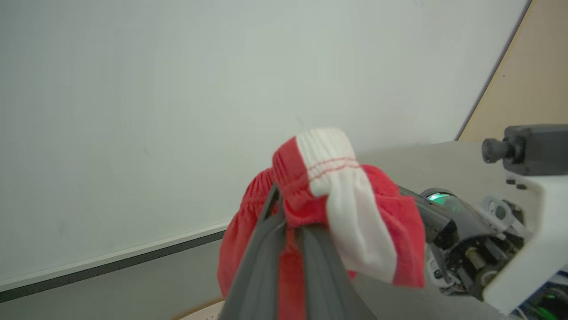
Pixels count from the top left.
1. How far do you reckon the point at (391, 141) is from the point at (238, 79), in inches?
32.6in
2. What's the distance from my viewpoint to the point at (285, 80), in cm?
60.2cm
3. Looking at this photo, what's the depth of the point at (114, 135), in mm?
450mm
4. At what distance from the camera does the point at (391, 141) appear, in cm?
105.4cm
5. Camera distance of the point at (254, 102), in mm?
586mm
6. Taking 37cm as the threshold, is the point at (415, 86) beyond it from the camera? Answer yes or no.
Yes
